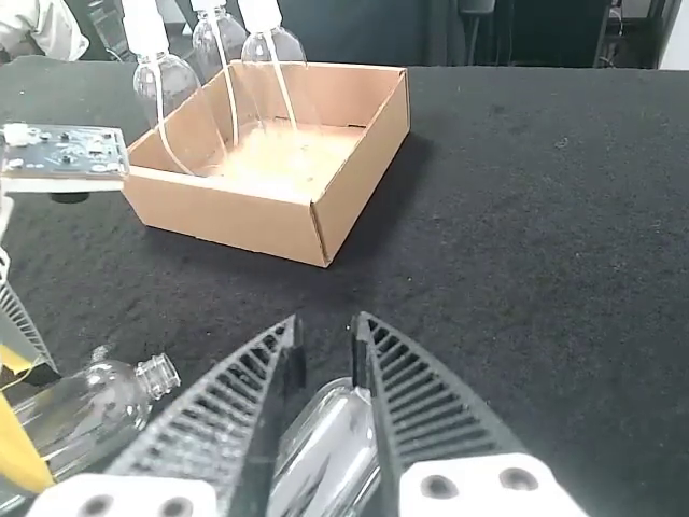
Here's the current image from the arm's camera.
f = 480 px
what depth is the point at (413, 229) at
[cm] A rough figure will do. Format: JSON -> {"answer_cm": 29}
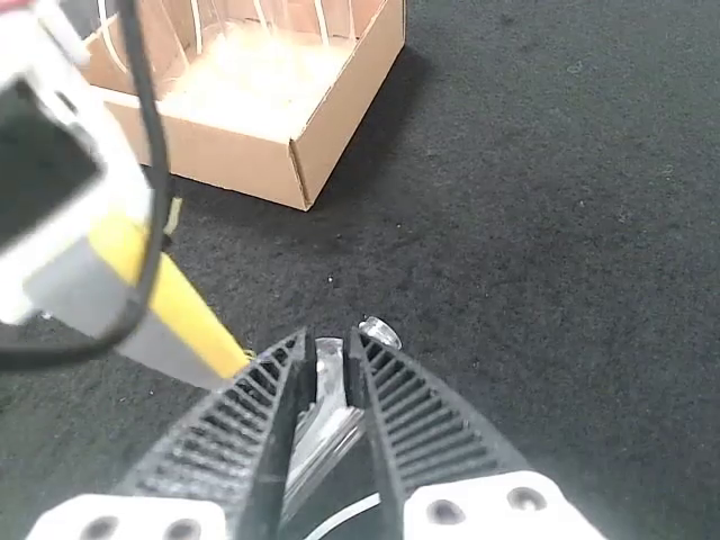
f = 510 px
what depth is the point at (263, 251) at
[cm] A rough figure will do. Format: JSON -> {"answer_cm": 25}
